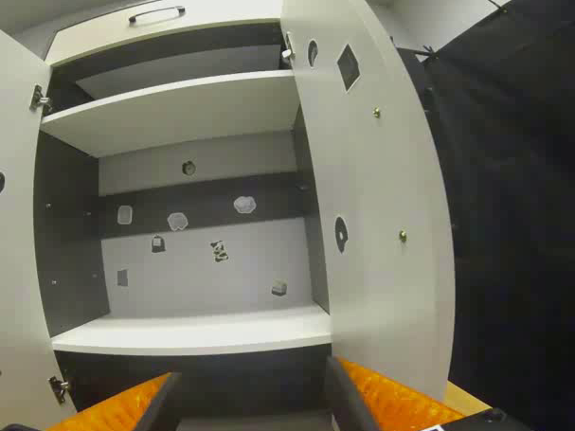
| the cabinet at [205, 332] range from camera | 46.0 cm. |
| distance from the cabinet at [205, 332] to the point at [99, 371] | 31.7 cm. |
| closer to viewer the point at [244, 111] vs the point at [32, 386] | The point at [32, 386]. |
